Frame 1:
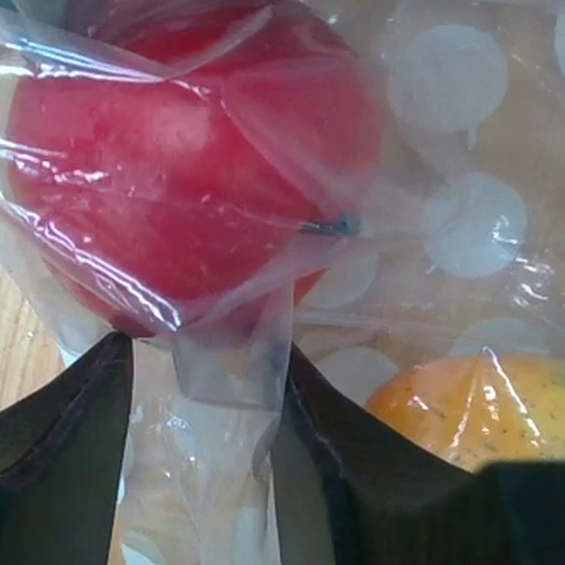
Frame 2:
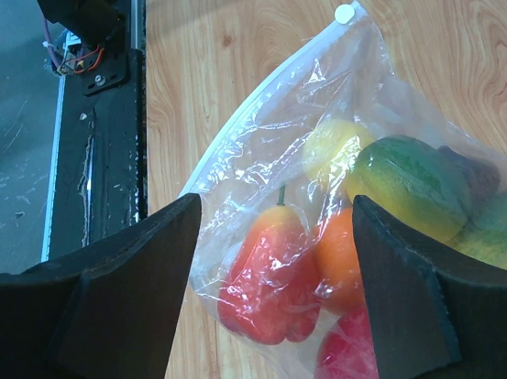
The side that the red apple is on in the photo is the right.
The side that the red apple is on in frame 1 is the left.
